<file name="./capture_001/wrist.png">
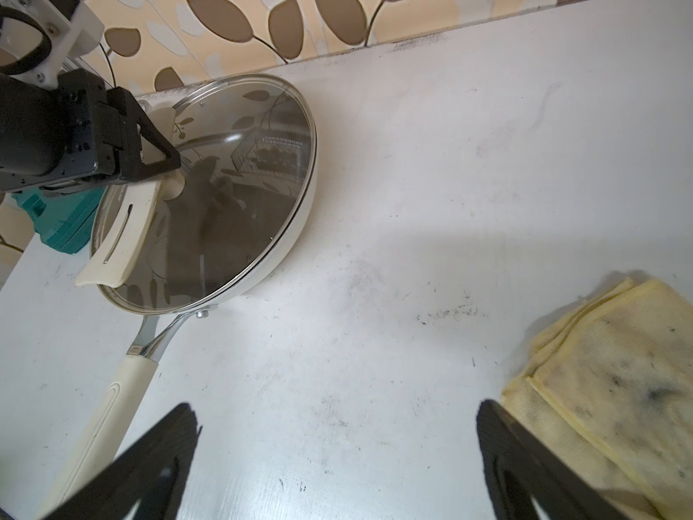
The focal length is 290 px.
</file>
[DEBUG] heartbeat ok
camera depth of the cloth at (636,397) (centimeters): 22.8
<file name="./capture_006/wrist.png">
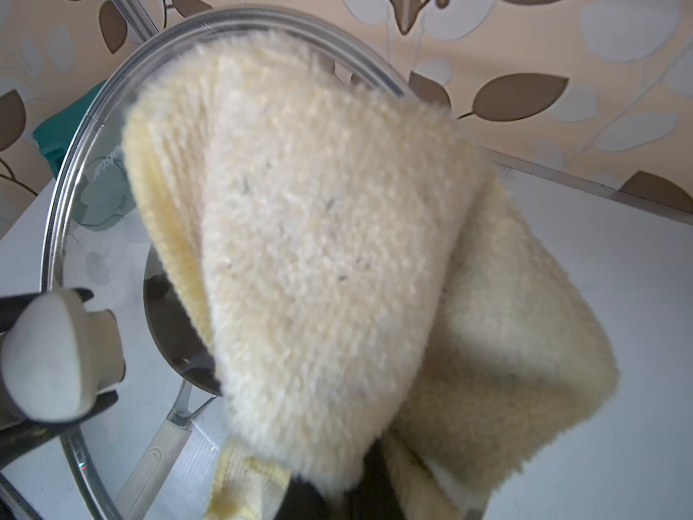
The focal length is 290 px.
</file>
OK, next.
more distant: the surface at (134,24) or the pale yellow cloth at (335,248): surface at (134,24)
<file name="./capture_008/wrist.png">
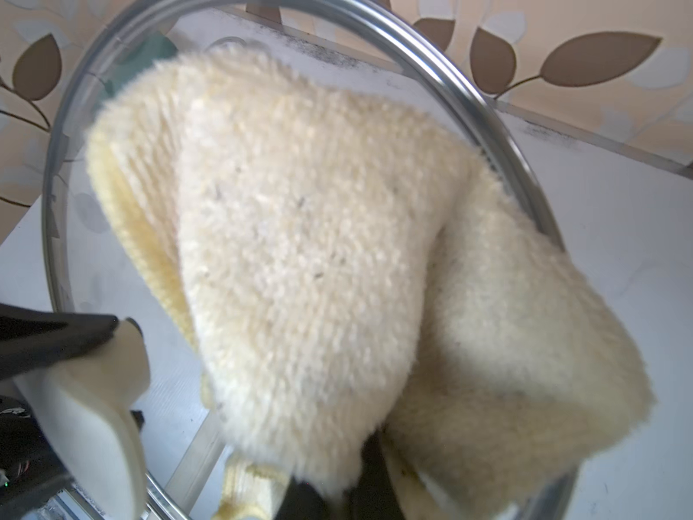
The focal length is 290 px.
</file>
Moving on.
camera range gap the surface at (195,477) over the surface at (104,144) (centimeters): 30.3
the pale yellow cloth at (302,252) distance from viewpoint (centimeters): 6.2
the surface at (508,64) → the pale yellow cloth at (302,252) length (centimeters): 52.0
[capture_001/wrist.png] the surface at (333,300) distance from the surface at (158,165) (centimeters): 21.5
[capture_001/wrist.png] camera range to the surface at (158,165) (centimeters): 26.2
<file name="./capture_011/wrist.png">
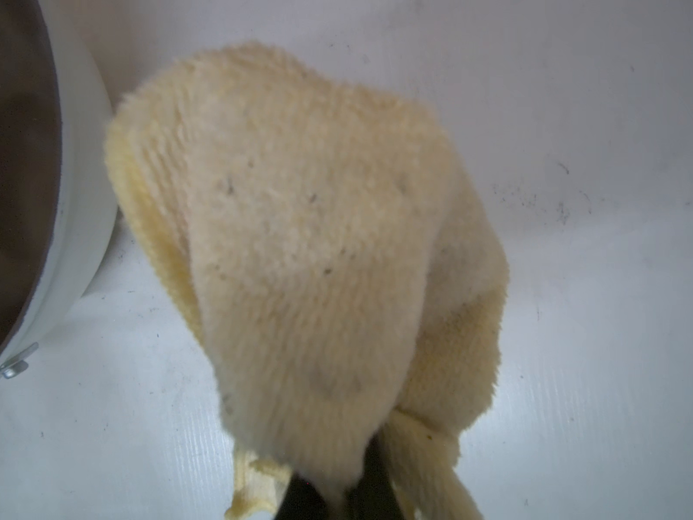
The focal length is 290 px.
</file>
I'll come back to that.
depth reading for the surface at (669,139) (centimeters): 18.6
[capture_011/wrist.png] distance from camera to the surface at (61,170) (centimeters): 13.0
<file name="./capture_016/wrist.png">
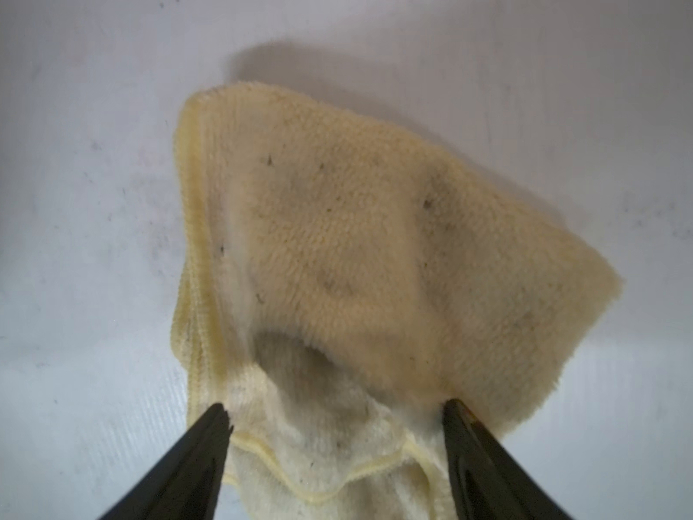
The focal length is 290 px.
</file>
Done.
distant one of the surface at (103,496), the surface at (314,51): surface at (103,496)
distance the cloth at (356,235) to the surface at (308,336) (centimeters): 3.0
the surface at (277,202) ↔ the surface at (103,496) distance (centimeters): 19.5
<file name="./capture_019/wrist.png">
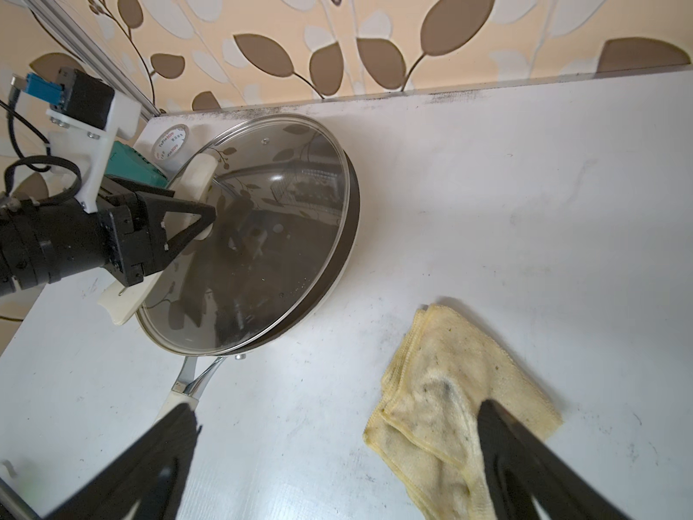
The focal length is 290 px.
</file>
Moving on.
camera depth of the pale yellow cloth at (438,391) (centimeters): 28.2
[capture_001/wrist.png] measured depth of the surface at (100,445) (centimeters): 22.9
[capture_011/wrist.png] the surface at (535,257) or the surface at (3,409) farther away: surface at (3,409)
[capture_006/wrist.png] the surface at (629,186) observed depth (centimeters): 45.4
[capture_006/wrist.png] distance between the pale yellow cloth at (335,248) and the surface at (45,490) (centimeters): 57.8
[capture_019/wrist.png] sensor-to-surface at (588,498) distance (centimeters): 6.5
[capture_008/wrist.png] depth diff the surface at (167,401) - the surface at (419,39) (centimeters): 29.8
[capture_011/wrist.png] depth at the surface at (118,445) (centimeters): 23.8
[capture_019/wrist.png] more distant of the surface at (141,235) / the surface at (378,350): surface at (378,350)
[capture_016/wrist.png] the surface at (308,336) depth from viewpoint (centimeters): 8.1
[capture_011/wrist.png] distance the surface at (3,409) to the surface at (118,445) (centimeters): 12.4
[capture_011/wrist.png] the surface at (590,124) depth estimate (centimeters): 19.1
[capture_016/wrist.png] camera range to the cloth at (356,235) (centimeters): 8.5
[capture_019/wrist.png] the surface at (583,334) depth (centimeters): 30.0
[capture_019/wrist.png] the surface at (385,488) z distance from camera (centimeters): 29.3
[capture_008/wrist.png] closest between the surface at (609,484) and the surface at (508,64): surface at (609,484)
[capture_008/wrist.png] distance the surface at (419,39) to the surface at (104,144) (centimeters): 9.6
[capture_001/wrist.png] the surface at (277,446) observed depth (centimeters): 28.4
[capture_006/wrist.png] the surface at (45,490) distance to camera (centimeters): 36.5
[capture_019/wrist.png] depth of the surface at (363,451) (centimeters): 30.9
